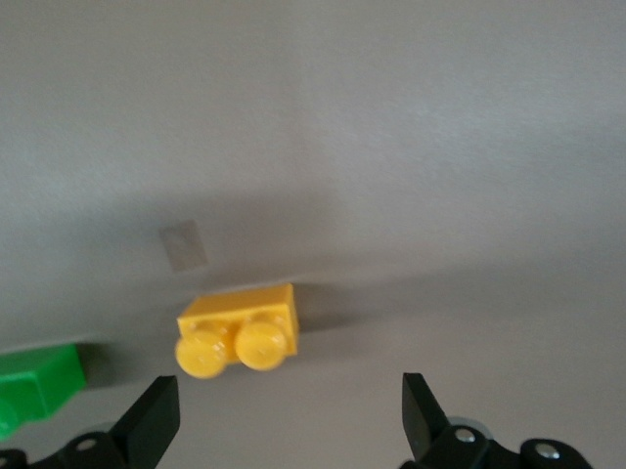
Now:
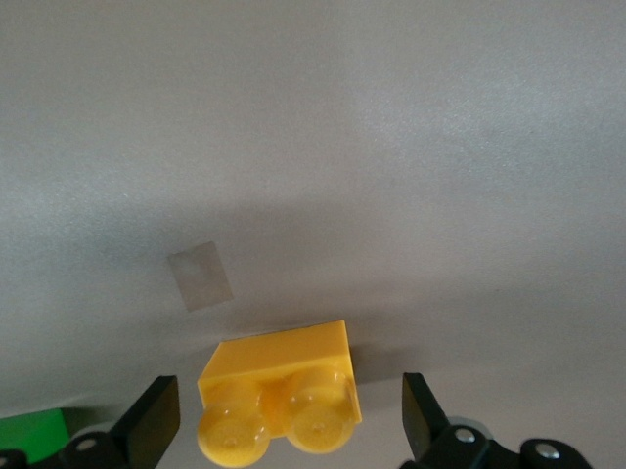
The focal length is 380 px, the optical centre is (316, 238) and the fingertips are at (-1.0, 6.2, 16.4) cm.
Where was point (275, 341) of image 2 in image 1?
[237, 295]
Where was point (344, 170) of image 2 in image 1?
[294, 170]
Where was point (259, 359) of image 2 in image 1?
[224, 306]
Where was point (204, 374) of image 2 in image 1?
[183, 314]
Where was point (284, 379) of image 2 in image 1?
[240, 320]
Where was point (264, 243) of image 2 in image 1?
[233, 223]
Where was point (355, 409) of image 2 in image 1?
[290, 343]
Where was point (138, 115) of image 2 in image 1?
[138, 122]
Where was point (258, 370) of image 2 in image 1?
[222, 314]
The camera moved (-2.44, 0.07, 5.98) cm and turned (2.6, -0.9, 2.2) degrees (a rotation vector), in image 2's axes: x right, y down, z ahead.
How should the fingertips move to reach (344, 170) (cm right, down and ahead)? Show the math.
In image 1: (294, 170)
Lens distortion: small
With the camera's turn undone = (294, 170) rotated by (-2.6, 0.9, -2.2) degrees = (298, 188)
Parallax in x = 298 - 344 = -46 px
Pixels from centre = 298 - 316 = -18 px
Depth = (focal length * move right - pixels from centre * move ahead) / parallax = (380 * (-2.44) - (-18) * 5.98) / (-46) = (-927.2 - (-107.64)) / (-46) = -819.56 / (-46) = 17.8 cm
Right of the camera = (x - centre x) * depth / focal length = (344 - 316) * 17.8 / 380 = 1.3 cm
Down from the camera = (y - centre y) * depth / focal length = (170 - 238) * 17.8 / 380 = -3.2 cm
From the fingertips = (right, down, depth) - fingertips = (1.3, -3.2, 17.8) - (-1.0, 6.2, 16.4) = (2.3, -9.4, 1.4) cm
Would closing now pinch that exact spot? no
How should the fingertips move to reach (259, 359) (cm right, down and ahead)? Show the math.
In image 1: (224, 306)
Lens distortion: small
With the camera's turn undone = (224, 306) rotated by (-2.6, 0.9, -2.2) degrees = (232, 327)
Parallax in y = 327 - 359 = -32 px
Pixels from centre = 327 - 238 = 89 px
Depth = (focal length * move down - pixels from centre * move ahead) / parallax = (380 * 0.07 - 89 * 5.98) / (-32) = (26.6 - 532.22) / (-32) = -505.62 / (-32) = 15.8 cm
Right of the camera = (x - centre x) * depth / focal length = (259 - 316) * 15.8 / 380 = -2.4 cm
Down from the camera = (y - centre y) * depth / focal length = (359 - 238) * 15.8 / 380 = 5.0 cm
From the fingertips = (right, down, depth) - fingertips = (-2.4, 5.0, 15.8) - (-1.0, 6.2, 16.4) = (-1.4, -1.2, -0.6) cm
Would closing now pinch that exact spot? maybe
